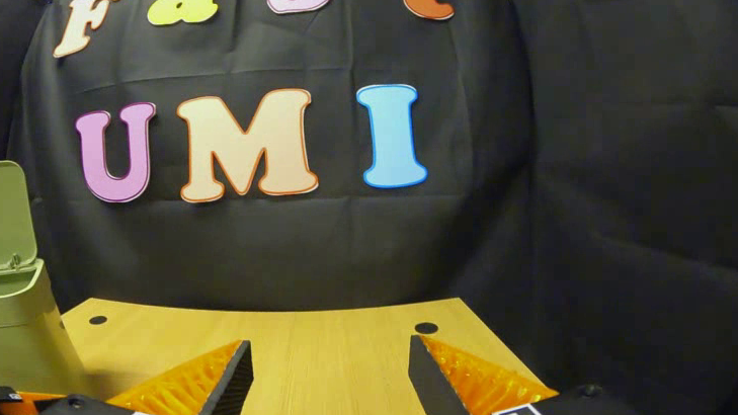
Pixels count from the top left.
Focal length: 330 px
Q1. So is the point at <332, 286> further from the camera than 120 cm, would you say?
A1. nope

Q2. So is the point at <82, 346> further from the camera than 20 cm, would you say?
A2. yep

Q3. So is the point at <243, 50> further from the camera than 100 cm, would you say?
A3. nope

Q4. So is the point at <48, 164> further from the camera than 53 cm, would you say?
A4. yep

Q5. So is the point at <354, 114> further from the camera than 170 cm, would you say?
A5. nope

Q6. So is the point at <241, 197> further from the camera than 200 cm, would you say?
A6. nope

